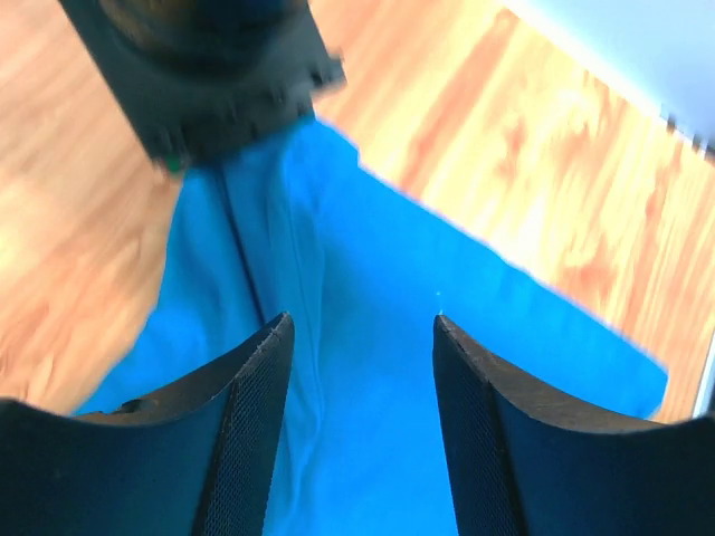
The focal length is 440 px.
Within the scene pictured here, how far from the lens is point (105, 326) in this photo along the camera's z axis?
0.698 feet

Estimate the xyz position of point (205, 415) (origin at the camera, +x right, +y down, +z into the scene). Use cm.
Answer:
(-2.6, 2.4, 7.0)

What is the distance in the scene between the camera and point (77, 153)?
0.23 metres

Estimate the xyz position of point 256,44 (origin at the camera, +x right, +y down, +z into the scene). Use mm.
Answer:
(-30, -62, 118)

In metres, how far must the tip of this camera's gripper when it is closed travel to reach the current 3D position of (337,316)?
0.10

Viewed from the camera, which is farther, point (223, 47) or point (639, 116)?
point (639, 116)

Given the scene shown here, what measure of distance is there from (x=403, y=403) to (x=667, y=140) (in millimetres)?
304

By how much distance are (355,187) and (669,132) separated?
27.6 centimetres

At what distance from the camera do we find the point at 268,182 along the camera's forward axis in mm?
247

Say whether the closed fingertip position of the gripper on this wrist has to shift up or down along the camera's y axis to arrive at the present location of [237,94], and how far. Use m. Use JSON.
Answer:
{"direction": "up", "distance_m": 0.081}

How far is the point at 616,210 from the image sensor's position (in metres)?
0.32

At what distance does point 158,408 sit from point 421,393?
193 mm

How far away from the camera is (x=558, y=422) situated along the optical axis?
65 mm

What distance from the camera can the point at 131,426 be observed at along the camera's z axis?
0.181ft

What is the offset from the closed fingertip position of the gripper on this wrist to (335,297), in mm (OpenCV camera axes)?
(-15, -6, 97)

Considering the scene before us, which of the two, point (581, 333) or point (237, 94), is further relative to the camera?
point (581, 333)

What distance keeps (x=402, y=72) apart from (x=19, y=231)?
0.24m

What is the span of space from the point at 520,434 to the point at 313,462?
0.596 ft

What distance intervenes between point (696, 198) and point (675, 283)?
7.9 cm

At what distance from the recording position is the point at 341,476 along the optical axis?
0.23 meters

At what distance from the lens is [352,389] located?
0.783 ft

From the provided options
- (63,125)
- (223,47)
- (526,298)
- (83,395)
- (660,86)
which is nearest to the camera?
(223,47)

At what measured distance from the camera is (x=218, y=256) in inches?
9.13

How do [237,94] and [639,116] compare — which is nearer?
[237,94]

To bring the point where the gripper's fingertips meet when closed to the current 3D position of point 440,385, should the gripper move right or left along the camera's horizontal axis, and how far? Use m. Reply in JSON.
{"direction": "right", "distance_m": 0.025}

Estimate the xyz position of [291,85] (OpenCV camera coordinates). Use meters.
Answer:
(-0.027, -0.067, 0.157)

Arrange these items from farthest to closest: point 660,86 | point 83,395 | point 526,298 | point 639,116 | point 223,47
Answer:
point 660,86 → point 639,116 → point 526,298 → point 83,395 → point 223,47
